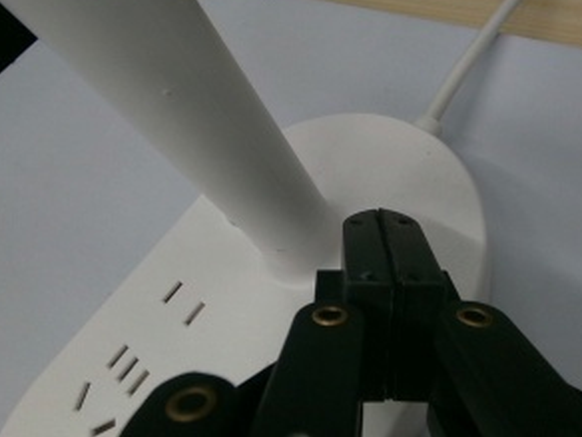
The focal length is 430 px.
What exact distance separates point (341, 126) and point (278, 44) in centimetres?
11.6

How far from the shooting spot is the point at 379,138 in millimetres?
137

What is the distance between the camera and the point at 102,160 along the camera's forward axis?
0.25m

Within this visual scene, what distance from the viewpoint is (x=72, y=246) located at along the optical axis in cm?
22.5

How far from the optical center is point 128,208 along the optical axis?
221 mm

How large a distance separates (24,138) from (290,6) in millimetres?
197

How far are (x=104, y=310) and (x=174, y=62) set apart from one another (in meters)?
0.11

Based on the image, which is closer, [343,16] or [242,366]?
[242,366]

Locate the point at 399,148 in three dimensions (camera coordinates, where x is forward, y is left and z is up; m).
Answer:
(0.132, -0.034, 0.022)

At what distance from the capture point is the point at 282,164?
95mm

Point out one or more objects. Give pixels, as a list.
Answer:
- white cord [479,50]

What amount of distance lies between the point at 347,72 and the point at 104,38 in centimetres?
15.6

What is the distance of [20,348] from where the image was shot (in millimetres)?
204

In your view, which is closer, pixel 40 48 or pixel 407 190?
pixel 407 190

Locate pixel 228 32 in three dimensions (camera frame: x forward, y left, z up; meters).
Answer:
(0.267, 0.038, 0.113)

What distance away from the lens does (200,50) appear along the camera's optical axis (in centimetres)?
7.2

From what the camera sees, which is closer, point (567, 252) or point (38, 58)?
point (567, 252)

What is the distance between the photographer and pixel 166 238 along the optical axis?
0.15 metres
